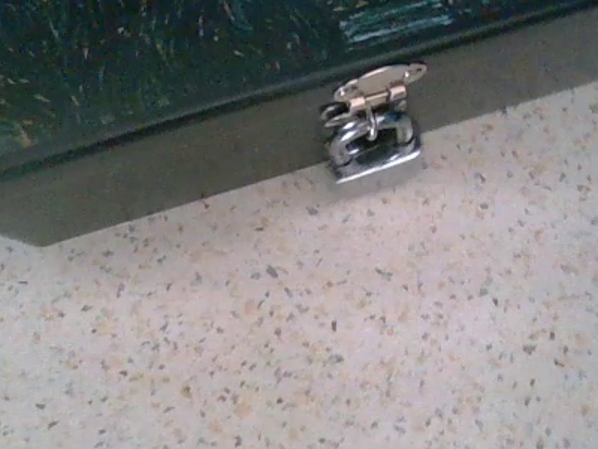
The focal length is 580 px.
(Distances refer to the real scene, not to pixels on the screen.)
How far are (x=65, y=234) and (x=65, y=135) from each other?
0.261 feet

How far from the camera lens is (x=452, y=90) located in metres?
0.17

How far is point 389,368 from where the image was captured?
0.21 meters

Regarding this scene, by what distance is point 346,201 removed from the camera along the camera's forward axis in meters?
0.21

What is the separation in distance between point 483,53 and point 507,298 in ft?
0.33

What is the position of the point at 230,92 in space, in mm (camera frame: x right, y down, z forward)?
(-15, -29, 130)

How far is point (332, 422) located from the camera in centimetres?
20.2

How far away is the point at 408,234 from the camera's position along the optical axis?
0.21m

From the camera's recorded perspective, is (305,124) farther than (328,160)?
No

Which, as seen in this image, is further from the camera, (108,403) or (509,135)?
(509,135)

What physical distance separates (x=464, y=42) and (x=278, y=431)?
138mm

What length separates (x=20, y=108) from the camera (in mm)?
127

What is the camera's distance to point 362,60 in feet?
0.43

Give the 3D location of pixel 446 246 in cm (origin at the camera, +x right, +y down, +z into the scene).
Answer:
(5.4, 0.8, 21.4)

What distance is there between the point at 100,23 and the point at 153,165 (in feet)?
0.12

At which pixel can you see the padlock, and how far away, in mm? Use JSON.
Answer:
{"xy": [374, 144], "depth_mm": 179}

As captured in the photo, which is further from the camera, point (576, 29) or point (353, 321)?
point (353, 321)

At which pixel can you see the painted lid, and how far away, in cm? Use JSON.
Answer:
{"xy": [109, 50], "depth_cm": 13.0}

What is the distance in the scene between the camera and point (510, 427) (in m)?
0.20
